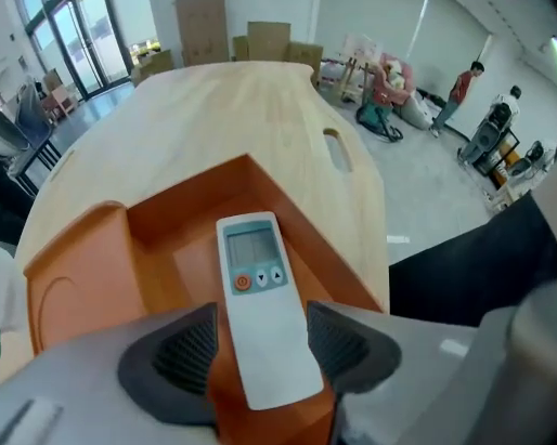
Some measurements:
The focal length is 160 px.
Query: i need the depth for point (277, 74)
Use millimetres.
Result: Looks like 453 mm.
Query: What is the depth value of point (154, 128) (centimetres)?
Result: Close to 26.4 cm.
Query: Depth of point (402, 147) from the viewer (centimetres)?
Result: Depth: 151.0 cm.
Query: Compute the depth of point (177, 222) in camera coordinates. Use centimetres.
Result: Around 15.9 cm.
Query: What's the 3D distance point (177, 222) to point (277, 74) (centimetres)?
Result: I'd say 60.4 cm.
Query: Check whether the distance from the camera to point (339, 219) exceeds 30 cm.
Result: no
